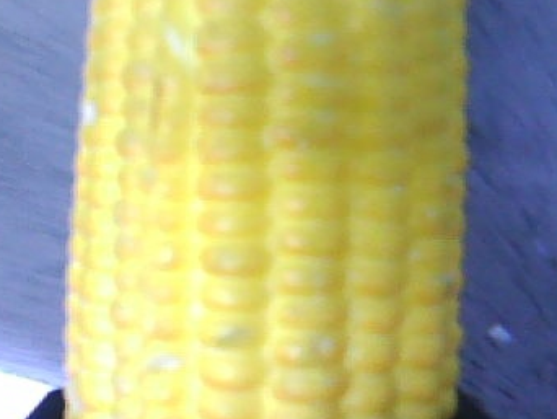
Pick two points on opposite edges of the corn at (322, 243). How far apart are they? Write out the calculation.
Real size: about 4.3 cm
Endpoints: (70, 238), (460, 247)
Size in the image = sqrt((460 - 70)^2 + (247 - 238)^2) = 390 px
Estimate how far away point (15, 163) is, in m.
0.226
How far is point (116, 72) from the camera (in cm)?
8.4
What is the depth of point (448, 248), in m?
0.085
